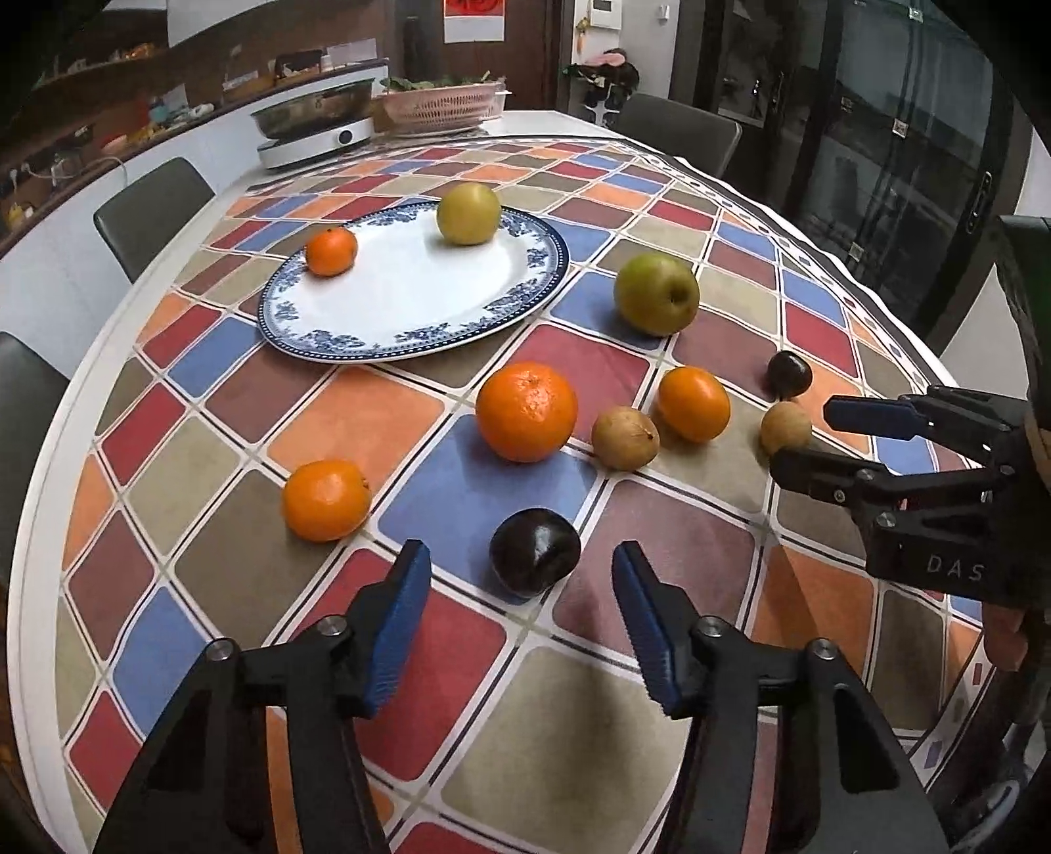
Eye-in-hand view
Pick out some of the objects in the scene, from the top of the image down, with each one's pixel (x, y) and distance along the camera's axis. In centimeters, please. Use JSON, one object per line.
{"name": "dark gray chair", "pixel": [708, 141], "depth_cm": 53.8}
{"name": "white induction cooker", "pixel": [272, 154], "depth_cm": 49.8}
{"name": "green apple", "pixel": [469, 214], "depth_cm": 25.3}
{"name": "blue and white plate", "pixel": [408, 292], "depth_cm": 24.0}
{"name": "green apple", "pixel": [657, 293], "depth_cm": 19.1}

